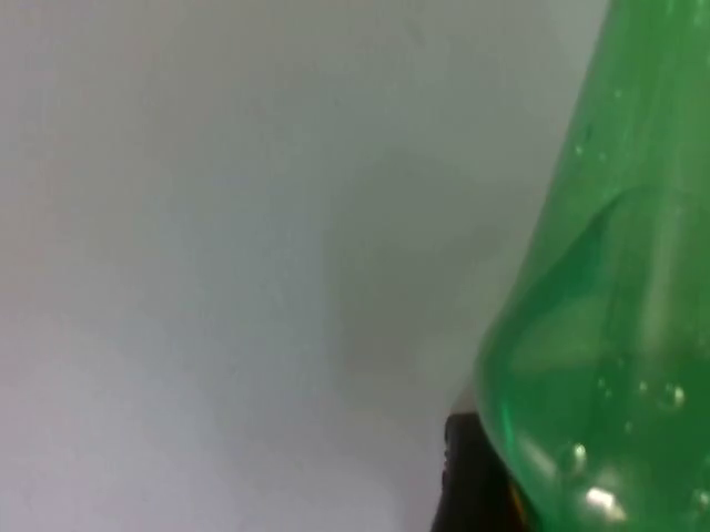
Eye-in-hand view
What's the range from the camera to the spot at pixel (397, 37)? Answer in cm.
10.1 centimetres
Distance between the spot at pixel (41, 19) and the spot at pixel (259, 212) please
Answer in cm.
4.1 centimetres
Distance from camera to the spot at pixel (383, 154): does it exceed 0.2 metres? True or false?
false
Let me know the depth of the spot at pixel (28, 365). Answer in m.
0.114 metres
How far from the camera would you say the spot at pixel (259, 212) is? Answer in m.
0.107 metres
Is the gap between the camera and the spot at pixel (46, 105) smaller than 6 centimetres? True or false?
false
